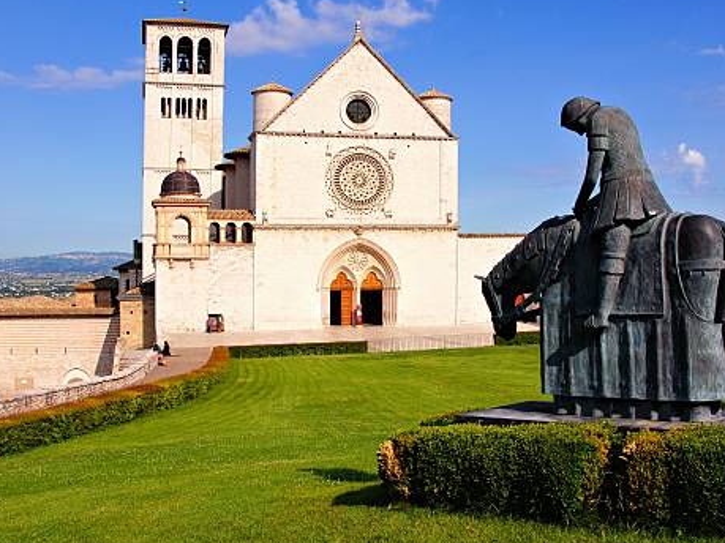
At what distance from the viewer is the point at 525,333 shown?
42022mm

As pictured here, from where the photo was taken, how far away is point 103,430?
2091 cm

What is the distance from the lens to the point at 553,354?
33.3 ft

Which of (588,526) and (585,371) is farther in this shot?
(585,371)

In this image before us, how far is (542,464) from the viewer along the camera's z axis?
8164mm

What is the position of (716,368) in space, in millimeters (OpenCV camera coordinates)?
(3618, 992, 9166)

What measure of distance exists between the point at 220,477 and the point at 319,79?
3773 centimetres

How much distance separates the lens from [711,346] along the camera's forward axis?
9177 millimetres

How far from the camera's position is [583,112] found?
10.2 m

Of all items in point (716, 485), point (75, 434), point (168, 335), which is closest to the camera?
point (716, 485)

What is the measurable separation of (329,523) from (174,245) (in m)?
37.9

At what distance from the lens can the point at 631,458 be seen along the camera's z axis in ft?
25.7

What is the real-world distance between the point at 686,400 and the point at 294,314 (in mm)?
39586

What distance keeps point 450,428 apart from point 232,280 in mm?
38457

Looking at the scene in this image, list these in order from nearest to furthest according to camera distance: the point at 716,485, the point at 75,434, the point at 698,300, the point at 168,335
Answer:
the point at 716,485 < the point at 698,300 < the point at 75,434 < the point at 168,335

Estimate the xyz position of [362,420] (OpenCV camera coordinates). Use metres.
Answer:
(0.00, 3.28, 19.61)

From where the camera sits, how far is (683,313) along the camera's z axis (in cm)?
925

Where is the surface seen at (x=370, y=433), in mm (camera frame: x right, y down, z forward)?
(151, 3119, 17215)

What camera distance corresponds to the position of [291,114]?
158ft

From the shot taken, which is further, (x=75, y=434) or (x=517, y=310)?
(x=75, y=434)

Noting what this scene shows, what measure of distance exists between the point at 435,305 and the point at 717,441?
1680 inches

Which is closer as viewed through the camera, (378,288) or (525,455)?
(525,455)

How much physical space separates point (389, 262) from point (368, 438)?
33405 millimetres
